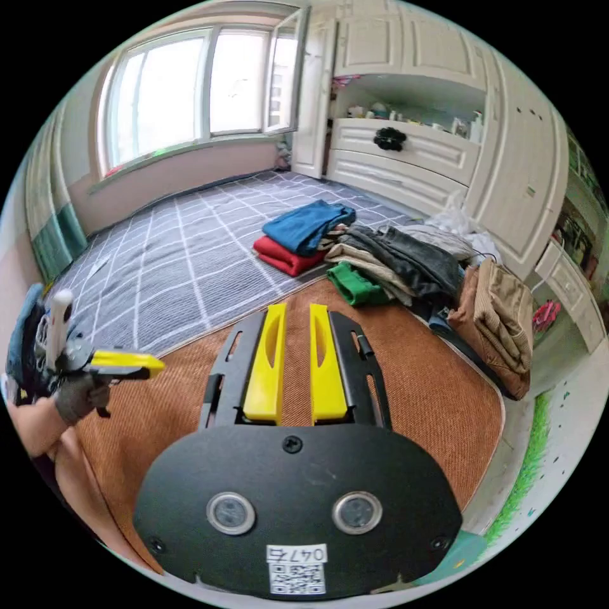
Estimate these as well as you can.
### The point at 233,283 and the point at 254,264: distance (centimeters)?
9.6 cm

### The point at 221,326 and the point at 321,252: distance (centimeters)?
34.3 cm

### The point at 416,402 and the point at 169,290: distance (centimeters)?
64.7 cm

### Can you tell how far the point at 359,229 is from the camera (centimeters)?
46.4 cm

### From where this photo was taken, how far away is the point at 169,290 (centimeters)?
41.1 cm

